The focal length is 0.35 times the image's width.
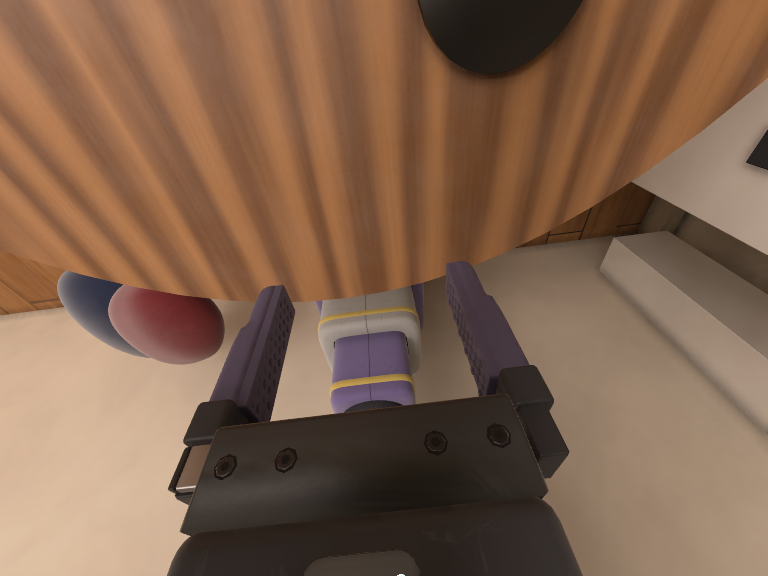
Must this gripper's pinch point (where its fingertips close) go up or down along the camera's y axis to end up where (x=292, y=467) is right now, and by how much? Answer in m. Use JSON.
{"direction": "down", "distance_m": 0.037}

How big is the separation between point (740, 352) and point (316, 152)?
1008 millimetres

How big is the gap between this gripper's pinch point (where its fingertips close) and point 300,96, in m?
0.178

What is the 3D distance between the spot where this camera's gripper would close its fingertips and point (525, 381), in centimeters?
7.3

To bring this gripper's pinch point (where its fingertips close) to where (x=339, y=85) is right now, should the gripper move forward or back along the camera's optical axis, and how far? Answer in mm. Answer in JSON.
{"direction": "forward", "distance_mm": 87}

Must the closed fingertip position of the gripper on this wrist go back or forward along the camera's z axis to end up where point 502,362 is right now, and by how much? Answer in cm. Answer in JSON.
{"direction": "back", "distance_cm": 4.6}

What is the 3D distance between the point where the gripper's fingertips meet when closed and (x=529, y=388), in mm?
75

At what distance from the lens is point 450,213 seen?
0.953ft

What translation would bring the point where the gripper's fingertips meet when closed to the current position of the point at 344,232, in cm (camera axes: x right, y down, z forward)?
(-3.2, -5.6, 16.7)

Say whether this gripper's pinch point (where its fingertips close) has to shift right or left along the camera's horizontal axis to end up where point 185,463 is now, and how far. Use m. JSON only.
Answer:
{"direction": "left", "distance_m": 0.041}

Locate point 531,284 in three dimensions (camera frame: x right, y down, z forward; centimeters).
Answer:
(54.1, -1.3, 107.8)

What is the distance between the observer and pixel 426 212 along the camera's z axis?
288mm

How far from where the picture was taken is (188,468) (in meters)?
0.071

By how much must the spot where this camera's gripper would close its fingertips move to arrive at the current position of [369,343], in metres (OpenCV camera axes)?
(-0.019, 0.103, 0.416)

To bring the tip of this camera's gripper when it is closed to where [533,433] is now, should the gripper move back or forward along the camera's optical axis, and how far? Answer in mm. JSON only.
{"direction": "back", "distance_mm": 60}

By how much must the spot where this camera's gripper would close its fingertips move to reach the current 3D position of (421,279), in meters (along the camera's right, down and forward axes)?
(0.051, -0.010, 0.213)

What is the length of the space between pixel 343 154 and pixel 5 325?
6.196 ft

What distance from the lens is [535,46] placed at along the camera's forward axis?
20.1 centimetres

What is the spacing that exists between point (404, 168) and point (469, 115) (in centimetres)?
6.5

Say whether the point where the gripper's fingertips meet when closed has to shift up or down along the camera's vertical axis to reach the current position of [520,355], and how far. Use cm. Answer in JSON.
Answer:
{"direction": "down", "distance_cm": 2.0}
